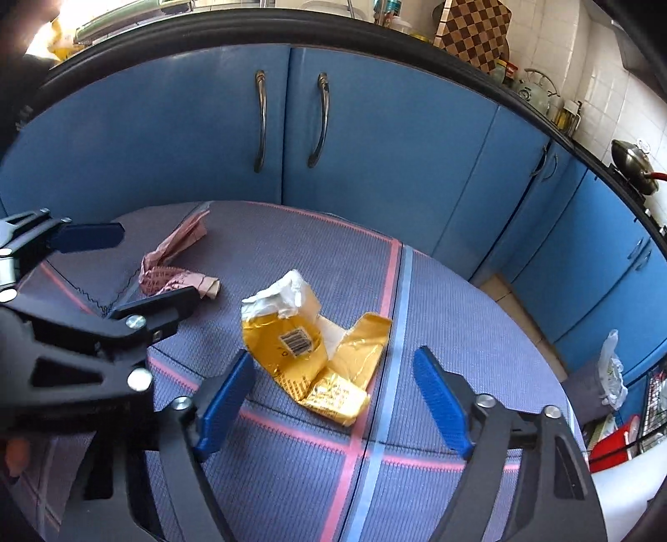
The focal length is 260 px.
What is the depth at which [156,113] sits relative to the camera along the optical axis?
15.3cm

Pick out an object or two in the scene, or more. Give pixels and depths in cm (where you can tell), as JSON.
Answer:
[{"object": "pink wrapper", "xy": [173, 272], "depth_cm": 13.2}, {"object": "small grey bin", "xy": [597, 385]}, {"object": "torn yellow wrapper", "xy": [309, 346], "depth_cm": 11.7}, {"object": "cloth", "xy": [459, 300], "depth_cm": 16.8}]

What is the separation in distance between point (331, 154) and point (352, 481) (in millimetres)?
310

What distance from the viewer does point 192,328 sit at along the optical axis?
0.127 m

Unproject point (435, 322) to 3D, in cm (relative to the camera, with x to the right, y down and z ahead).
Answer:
(6.5, 2.6, 15.3)

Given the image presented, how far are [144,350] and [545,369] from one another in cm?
24.1

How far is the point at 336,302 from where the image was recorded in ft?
0.504

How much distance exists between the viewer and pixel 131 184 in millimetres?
186

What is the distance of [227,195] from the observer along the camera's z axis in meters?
0.258

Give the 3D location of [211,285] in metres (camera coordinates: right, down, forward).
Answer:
(-0.071, 0.001, 0.136)

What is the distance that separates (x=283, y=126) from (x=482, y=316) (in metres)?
0.257

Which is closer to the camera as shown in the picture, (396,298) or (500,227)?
(396,298)

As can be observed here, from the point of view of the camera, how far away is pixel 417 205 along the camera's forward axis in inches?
16.85

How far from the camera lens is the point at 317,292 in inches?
6.15

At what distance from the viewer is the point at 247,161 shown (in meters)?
0.241

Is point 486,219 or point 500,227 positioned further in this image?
point 500,227

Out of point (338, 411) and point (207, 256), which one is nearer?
point (338, 411)

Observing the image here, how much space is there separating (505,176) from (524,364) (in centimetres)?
54.9
